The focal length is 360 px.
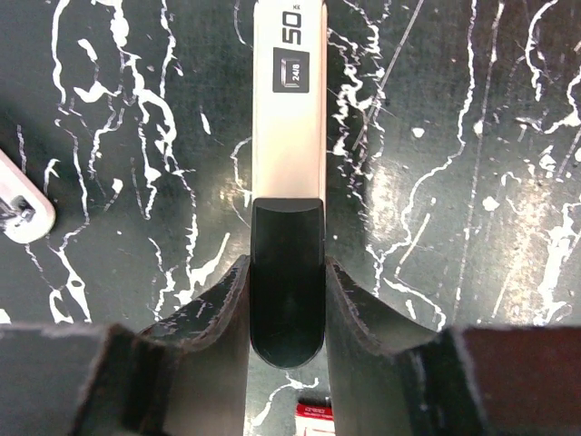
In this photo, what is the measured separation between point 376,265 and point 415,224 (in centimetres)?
2.8

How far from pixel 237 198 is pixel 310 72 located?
0.074 meters

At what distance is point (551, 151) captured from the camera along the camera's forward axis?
0.525ft

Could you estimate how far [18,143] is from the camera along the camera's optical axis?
19.0 cm

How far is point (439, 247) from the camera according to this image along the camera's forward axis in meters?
0.175

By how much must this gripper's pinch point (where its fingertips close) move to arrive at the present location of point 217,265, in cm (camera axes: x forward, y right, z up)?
(4.2, -4.0, -0.4)

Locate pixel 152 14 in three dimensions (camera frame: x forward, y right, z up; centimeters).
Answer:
(16.8, -6.8, 9.9)

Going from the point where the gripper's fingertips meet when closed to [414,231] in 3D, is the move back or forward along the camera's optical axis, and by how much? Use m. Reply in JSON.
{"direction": "forward", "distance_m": 0.026}

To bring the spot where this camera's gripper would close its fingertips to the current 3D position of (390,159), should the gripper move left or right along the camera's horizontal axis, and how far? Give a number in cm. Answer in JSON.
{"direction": "right", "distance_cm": 4.8}

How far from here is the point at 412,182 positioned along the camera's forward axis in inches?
6.70

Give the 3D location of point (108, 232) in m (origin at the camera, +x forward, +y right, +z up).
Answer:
(0.195, -0.103, -0.006)

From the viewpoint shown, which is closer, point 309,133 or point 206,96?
point 309,133

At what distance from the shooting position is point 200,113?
17.5 centimetres

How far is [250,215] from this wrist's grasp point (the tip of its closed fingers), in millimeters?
46

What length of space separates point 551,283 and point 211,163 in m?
0.179

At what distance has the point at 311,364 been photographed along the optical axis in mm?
198

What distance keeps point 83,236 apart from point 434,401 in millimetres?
205

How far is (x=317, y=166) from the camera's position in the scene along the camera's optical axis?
5.45 inches

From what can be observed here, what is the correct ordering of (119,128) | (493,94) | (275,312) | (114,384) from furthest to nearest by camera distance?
(119,128) → (493,94) → (275,312) → (114,384)

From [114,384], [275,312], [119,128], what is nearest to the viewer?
[114,384]

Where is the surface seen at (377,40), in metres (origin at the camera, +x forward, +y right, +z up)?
(0.159, 0.037, 0.082)

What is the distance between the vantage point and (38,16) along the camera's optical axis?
0.573ft

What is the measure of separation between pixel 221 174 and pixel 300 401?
13.5cm

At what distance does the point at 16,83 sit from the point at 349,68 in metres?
0.171

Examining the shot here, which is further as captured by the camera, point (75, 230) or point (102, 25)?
point (75, 230)

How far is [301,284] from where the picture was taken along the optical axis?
13.8 cm

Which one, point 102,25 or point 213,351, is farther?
point 102,25
